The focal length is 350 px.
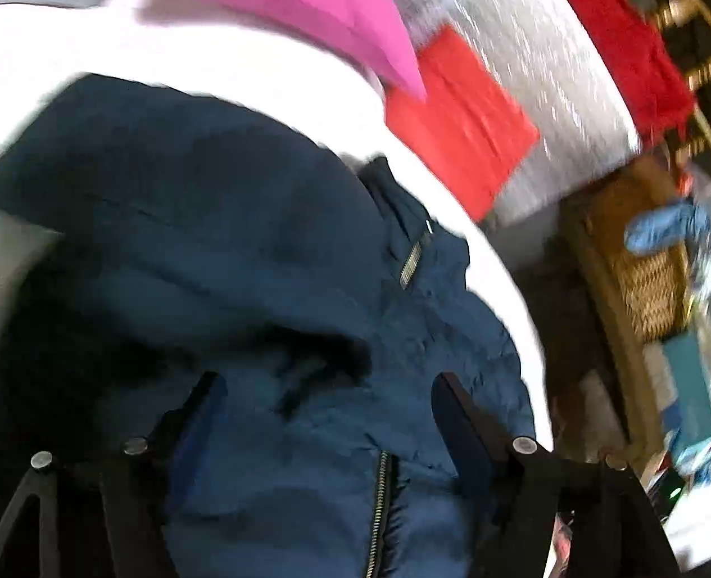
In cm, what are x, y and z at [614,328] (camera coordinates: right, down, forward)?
(61.8, 9.4, 64.7)

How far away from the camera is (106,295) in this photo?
11.3cm

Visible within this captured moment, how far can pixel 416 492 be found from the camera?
21.7cm

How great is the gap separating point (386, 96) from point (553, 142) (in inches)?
21.38

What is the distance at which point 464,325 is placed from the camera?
362 millimetres

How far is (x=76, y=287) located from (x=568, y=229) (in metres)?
1.127

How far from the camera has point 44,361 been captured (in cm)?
9.3

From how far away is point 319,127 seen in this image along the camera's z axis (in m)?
0.382

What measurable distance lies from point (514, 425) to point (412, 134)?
56.2cm

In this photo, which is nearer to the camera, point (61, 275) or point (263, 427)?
point (61, 275)

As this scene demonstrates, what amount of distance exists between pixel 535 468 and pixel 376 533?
15.9cm

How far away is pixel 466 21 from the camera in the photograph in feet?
2.096

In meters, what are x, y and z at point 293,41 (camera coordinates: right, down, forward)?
(-0.072, -0.315, 0.351)

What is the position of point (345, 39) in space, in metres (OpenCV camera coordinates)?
(-0.005, -0.304, 0.341)

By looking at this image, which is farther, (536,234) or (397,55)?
(536,234)

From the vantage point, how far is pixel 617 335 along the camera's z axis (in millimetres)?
627

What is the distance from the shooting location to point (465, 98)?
2.270 ft

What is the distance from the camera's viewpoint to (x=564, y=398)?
88.5 centimetres

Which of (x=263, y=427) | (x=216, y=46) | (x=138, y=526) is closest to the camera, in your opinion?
(x=138, y=526)

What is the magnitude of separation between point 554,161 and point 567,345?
23.34 inches

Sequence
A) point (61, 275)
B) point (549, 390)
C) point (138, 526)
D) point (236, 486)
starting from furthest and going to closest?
point (549, 390) > point (236, 486) > point (61, 275) > point (138, 526)

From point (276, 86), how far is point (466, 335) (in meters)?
0.361

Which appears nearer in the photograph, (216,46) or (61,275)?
(61,275)
